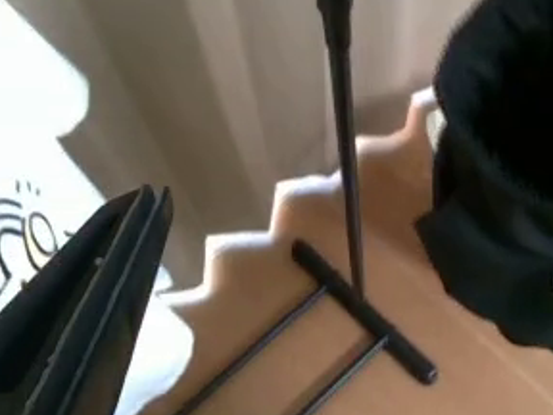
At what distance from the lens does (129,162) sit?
946 millimetres

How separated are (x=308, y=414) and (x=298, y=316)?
200 mm

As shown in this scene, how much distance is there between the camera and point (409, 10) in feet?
3.842

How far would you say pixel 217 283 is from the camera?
4.362ft

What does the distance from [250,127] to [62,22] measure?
0.405 metres

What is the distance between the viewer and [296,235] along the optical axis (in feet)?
4.466

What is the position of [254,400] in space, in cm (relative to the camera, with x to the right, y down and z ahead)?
(-4.0, 36.6, 118.8)

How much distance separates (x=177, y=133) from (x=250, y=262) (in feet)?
1.346

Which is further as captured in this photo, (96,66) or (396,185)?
(396,185)

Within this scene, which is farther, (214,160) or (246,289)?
(246,289)

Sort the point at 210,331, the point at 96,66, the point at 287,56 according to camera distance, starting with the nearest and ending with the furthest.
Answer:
1. the point at 96,66
2. the point at 287,56
3. the point at 210,331

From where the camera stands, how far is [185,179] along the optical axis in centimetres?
112.8

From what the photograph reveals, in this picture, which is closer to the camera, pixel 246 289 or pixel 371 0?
pixel 371 0

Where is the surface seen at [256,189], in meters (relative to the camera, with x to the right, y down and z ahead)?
(-0.036, -0.036, 1.228)

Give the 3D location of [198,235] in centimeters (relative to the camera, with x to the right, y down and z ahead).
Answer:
(-15.1, 5.5, 127.4)

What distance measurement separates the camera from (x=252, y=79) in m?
1.084

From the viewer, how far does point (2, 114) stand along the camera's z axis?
54.9cm

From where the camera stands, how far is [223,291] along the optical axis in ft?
4.327

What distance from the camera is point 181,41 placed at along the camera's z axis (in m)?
0.865

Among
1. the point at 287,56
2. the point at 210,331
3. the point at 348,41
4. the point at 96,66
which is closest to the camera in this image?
the point at 348,41

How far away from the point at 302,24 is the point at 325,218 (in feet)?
1.577

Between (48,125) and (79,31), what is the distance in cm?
21.7

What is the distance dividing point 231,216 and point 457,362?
0.529m
